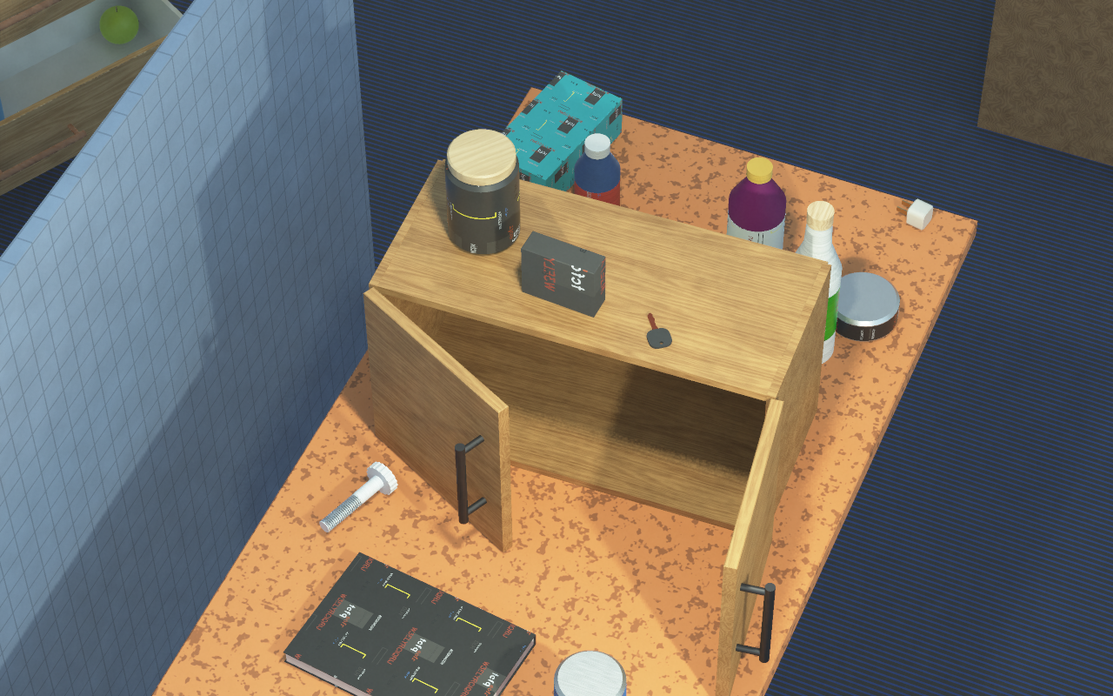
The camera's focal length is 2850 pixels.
Give me the width of the box near (563, 274), please. [m] 0.09 m.
If you measured straight from the key near (657, 335) to the box near (563, 274) with a ruler, what would you get? [m] 0.12 m.
what is distance of the plug near (917, 213) to the camera
[m] 3.43 m.
